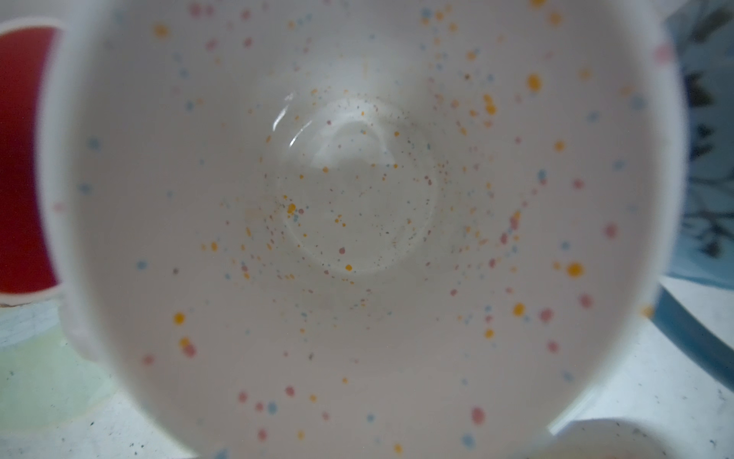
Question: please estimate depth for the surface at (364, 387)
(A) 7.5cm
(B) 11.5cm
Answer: A

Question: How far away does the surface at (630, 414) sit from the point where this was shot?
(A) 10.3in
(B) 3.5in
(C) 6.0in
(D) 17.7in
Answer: C

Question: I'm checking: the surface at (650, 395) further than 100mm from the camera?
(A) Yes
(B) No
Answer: A

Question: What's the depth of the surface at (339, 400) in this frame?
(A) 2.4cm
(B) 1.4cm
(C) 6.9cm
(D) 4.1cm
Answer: C

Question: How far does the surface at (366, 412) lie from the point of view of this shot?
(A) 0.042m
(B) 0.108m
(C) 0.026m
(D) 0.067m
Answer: D

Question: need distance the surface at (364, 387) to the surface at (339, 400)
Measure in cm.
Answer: 0.9cm

